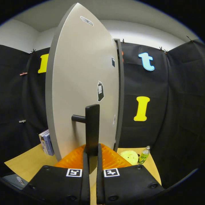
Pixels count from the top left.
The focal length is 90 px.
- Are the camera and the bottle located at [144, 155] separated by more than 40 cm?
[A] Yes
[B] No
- A
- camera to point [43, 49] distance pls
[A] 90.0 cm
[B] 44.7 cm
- A
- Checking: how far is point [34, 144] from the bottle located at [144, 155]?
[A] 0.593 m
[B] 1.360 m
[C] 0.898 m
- B
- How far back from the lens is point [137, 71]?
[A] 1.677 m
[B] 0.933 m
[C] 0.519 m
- B
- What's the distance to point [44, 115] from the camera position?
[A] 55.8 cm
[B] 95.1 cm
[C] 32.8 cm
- B
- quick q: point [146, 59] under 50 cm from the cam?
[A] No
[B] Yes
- A
